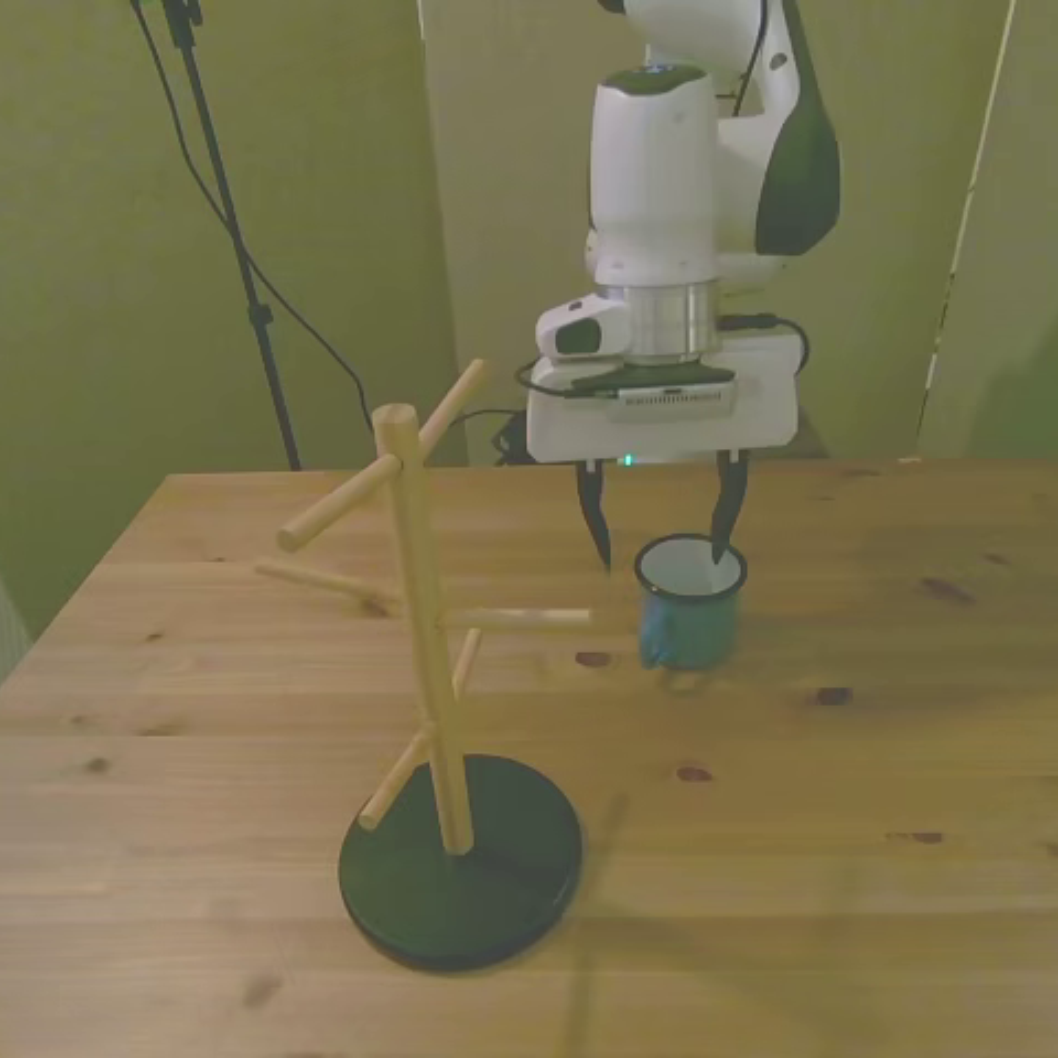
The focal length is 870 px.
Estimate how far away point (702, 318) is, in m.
0.58
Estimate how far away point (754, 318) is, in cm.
61.4
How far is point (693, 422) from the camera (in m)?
0.63
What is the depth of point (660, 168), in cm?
53.8
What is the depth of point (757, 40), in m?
0.68
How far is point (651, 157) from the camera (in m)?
0.54
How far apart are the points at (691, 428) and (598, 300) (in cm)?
11.4
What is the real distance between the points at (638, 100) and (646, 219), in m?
0.07
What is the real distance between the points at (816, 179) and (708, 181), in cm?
9.6
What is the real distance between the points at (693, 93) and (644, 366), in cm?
17.1
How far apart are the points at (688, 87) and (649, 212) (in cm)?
7.7
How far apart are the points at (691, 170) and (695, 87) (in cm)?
4.9
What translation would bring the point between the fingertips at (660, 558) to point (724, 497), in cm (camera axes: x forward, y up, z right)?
-3.1, 4.8, 4.5
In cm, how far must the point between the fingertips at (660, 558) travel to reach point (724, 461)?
9.5
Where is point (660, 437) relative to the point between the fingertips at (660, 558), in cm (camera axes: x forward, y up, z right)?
-5.8, 9.0, -0.7
